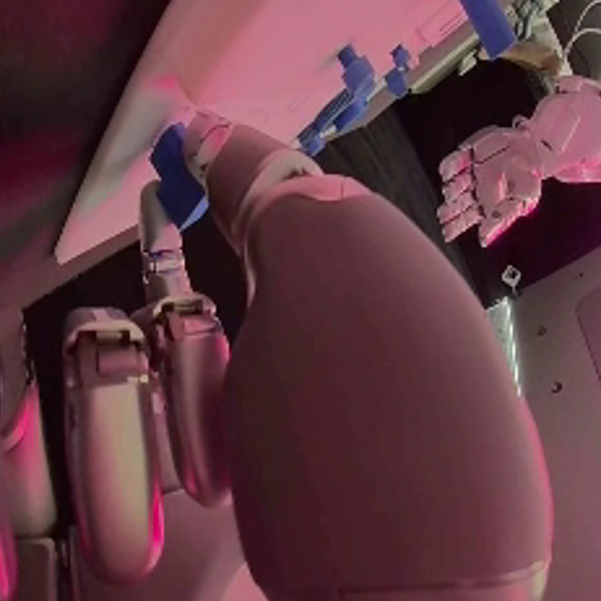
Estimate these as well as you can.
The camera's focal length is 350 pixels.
i need the depth for the spot at (563, 277)
Somewhere near 235.2 centimeters.
Estimate the distance between the camera and the spot at (498, 186).
About 37.5 centimeters.
How far does the spot at (100, 193) lie from the point of view of this shot?
I'd estimate 11.2 centimeters.
Depth to the spot at (94, 40), please.
The spot at (94, 40) sits about 6.1 centimeters away.
Estimate how far from the lens the spot at (339, 3) is.
The depth is 8.4 centimeters.
How far does the spot at (290, 66) lie from the point of view of this shot?
Looks like 10.0 centimeters.
